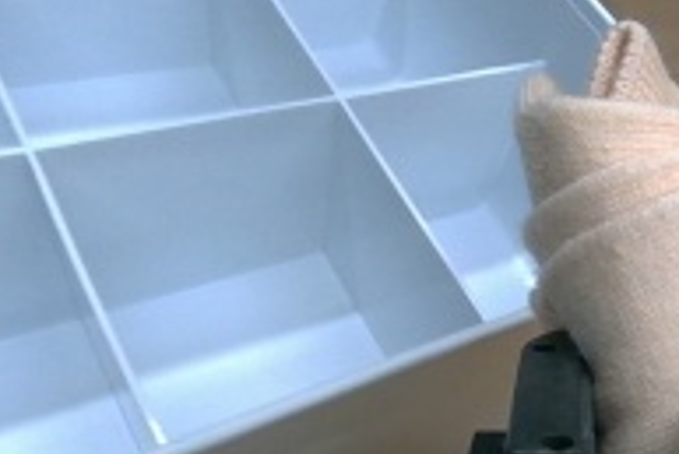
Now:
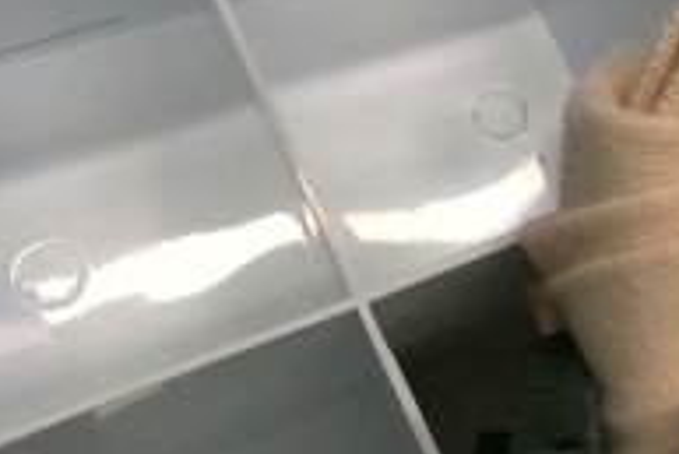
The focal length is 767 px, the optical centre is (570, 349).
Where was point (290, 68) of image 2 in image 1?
out of view
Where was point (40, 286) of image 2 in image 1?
out of view
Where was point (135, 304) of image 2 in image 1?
out of view
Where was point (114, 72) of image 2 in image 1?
out of view
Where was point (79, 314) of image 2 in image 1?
out of view
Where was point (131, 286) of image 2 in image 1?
out of view
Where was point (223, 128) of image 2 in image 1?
out of view
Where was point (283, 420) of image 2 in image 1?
out of view
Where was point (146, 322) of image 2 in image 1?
out of view
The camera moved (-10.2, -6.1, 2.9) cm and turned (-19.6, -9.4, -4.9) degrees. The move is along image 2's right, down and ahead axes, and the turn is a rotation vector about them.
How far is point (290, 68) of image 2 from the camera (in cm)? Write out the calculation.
Same point in image 1: out of view, so can't triangulate
Estimated depth: about 14.5 cm
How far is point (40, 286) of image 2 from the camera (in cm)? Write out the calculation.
Same point in image 1: out of view, so can't triangulate
Estimated depth: about 12.9 cm
